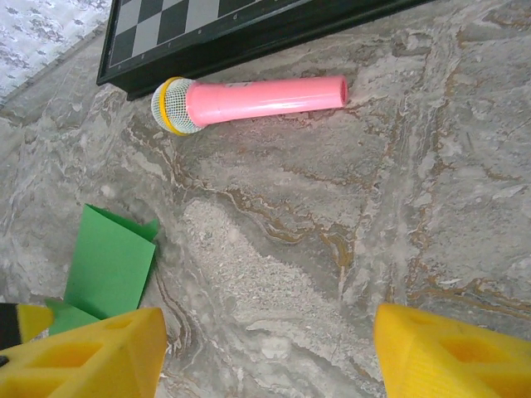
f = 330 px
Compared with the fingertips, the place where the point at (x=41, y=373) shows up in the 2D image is lower.
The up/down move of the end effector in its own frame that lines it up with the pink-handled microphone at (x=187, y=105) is 1.1 in up.
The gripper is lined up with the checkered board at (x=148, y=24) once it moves 4.9 in to the left and 3.7 in up.
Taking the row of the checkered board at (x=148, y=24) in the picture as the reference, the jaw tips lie below it.
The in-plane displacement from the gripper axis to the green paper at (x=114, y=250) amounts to 5.9 in to the left and 4.4 in down.
